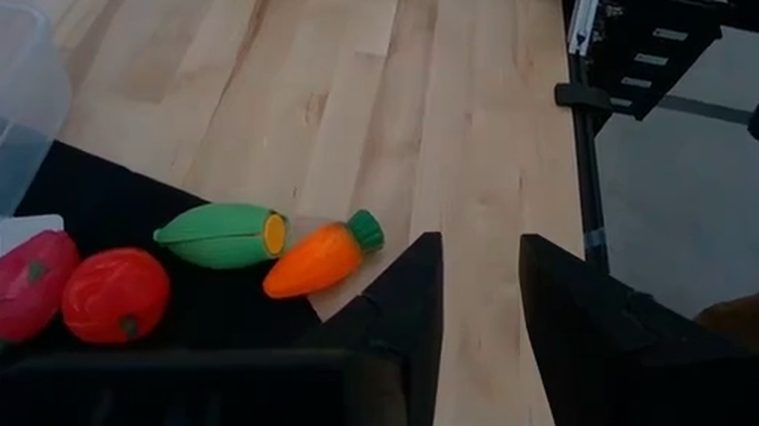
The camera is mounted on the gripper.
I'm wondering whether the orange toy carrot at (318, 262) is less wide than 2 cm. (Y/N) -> N.
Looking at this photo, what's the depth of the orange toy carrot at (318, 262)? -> 33.9 cm.
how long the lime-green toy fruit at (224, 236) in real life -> 9.1 cm.
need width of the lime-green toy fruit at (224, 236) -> 4.4 cm.
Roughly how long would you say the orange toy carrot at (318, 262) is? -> 9.1 cm.
